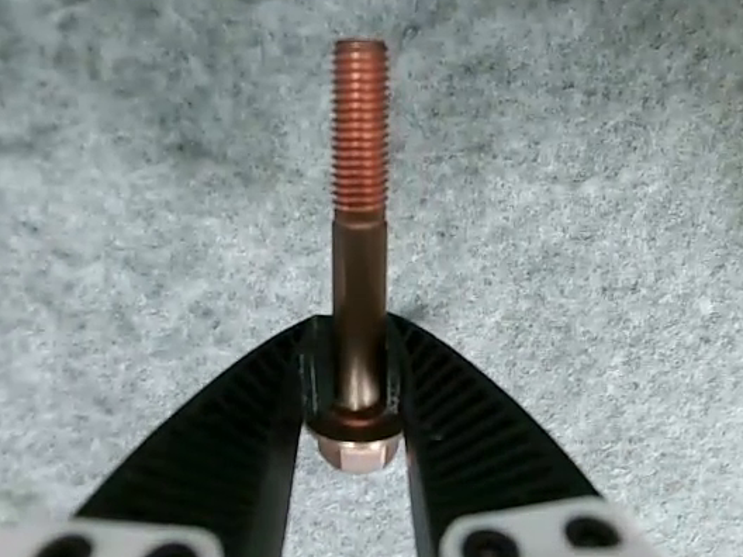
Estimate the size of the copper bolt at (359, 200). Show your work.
True size ≈ 6.6 cm
Edge pixels: (358, 411), (361, 40)
Size in the image = √((361 − 358)² + (411 − 40)²) = 371 px
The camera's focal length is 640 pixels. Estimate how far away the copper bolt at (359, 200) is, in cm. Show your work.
Distance = focal length × true size / size in the image = 640 × 6.6 / 371 = 11.4 cm
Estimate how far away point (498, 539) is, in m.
0.07
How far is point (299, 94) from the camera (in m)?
0.15
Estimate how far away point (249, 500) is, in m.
0.08
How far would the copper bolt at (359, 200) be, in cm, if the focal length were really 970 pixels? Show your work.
Distance = focal length × true size / size in the image = 970 × 6.6 / 371 = 17.3 cm
